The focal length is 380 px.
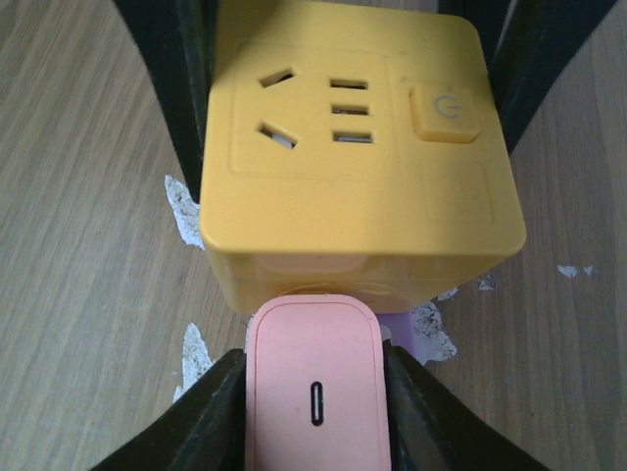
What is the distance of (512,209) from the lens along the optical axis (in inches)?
2.79

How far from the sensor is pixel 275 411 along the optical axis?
0.243 feet

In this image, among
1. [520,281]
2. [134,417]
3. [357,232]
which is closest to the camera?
[357,232]

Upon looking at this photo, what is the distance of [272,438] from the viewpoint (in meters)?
0.073

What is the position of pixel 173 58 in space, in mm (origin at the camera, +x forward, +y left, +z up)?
(67, 25, 32)

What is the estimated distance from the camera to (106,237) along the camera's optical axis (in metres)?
0.153

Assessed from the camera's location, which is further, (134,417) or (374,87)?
(134,417)

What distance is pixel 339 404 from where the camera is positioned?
75 mm

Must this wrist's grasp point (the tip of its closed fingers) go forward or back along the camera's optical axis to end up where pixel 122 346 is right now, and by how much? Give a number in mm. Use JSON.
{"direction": "forward", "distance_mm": 45}

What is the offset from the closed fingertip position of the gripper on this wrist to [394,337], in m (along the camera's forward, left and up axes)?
(0.056, -0.031, -0.007)

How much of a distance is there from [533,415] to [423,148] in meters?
0.130

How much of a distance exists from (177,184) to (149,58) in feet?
0.333

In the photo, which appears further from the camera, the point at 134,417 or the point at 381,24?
the point at 134,417

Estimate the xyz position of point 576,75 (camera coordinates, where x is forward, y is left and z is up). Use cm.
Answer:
(20.8, -14.3, 8.9)

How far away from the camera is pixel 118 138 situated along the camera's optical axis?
0.168 m

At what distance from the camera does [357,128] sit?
73mm

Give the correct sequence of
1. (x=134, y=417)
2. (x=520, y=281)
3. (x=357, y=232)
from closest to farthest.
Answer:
(x=357, y=232) < (x=134, y=417) < (x=520, y=281)

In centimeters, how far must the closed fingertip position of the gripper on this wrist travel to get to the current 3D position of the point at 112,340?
8.8

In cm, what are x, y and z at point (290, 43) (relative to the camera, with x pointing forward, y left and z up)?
(7.8, 0.5, 4.0)

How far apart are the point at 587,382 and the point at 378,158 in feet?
0.486

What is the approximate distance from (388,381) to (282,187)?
0.049 meters

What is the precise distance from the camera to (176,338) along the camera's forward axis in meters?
0.144

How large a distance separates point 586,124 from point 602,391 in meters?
0.131

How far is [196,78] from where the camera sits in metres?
0.070

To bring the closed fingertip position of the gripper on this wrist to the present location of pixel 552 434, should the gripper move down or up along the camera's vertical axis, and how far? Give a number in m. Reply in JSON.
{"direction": "down", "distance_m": 0.043}

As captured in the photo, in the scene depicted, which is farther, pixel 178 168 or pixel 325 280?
pixel 178 168

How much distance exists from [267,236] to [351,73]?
1.55 inches
